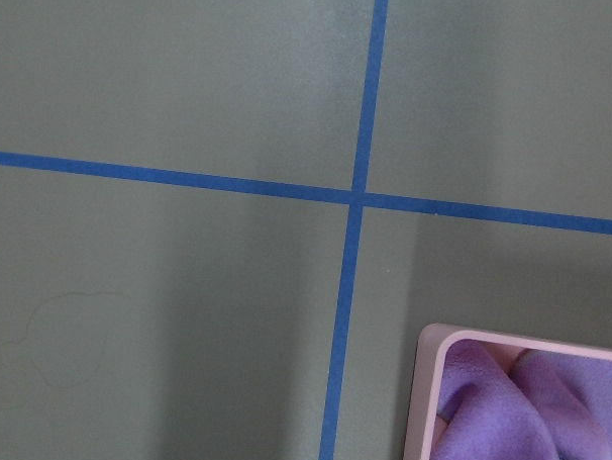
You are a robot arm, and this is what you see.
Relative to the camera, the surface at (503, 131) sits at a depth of 33 cm.
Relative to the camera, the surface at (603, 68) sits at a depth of 33 cm.
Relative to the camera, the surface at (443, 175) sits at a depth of 33 cm.
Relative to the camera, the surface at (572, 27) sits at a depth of 33 cm.
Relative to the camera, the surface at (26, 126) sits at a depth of 35 cm.
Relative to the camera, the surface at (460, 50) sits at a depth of 34 cm.
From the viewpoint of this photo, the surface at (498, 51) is 33 cm away.
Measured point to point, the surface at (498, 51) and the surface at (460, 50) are 3 cm apart.
